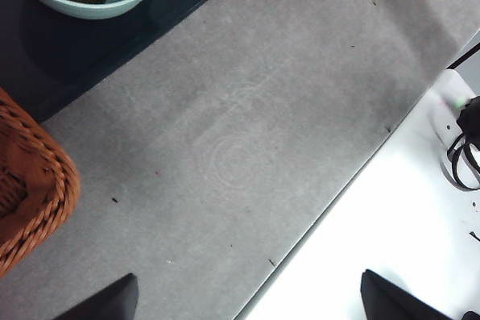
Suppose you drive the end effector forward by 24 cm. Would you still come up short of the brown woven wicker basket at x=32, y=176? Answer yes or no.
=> no
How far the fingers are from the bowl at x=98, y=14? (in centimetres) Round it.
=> Close to 30 cm.
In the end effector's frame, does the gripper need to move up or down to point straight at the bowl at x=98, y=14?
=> Move up.
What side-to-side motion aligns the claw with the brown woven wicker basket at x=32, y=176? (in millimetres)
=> My estimate is 159 mm to the left.
